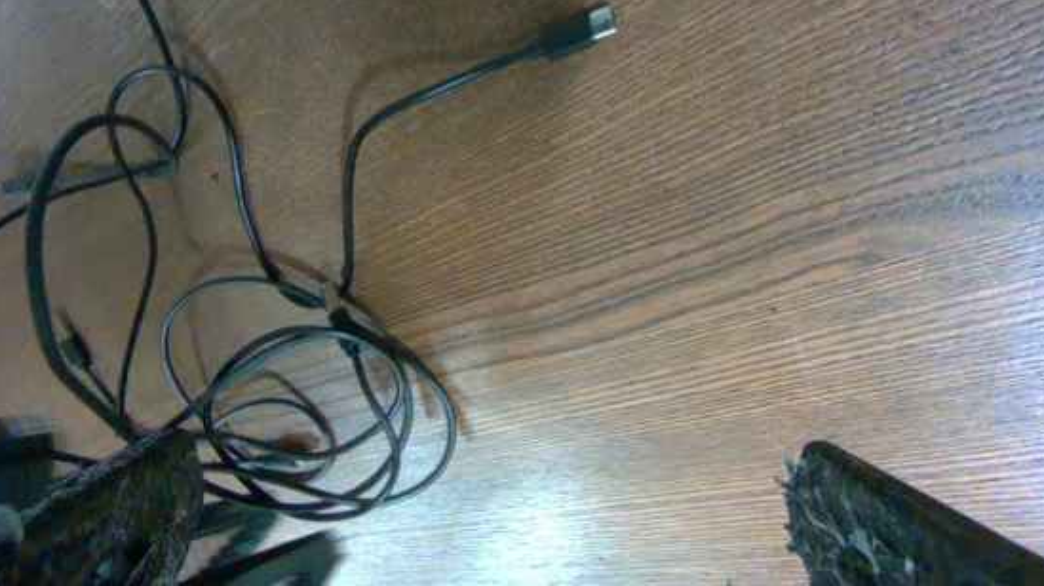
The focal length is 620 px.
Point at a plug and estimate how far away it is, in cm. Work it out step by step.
Pixel: (569, 37)
Edge pixels: (542, 52), (614, 13)
Apparent size = sqrt((614 - 542)^2 + (52 - 13)^2) = 82 px
Real size: about 2.5 cm
Depth = focal length * real size / apparent size = 620 * 2.5 / 82 = 18.9 cm
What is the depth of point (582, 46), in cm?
19.0
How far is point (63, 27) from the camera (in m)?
0.295
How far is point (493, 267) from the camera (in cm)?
23.5
